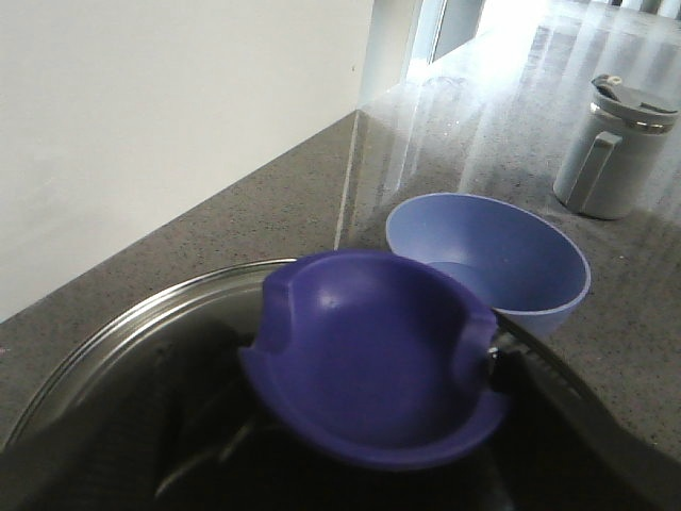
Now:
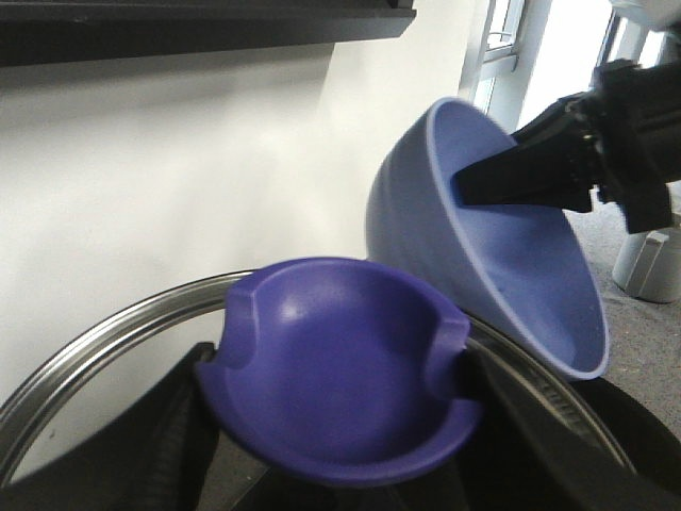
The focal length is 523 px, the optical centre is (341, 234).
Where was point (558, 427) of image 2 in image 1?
on the gripper
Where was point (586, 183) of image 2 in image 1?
moved
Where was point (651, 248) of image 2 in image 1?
[600, 152]
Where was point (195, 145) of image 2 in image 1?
out of view
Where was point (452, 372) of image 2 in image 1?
on the gripper
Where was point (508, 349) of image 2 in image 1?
moved
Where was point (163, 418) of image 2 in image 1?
on the gripper
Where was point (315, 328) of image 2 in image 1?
moved
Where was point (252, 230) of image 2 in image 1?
[15, 112]
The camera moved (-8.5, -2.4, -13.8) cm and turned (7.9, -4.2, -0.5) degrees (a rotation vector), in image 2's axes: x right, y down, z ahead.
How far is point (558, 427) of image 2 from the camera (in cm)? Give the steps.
In image 1: it moves with the camera, so can't triangulate
Depth by eye ≈ 8.2 cm
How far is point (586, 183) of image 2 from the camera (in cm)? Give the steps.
In image 1: it moved, so can't triangulate
Depth by eye ≈ 28.4 cm
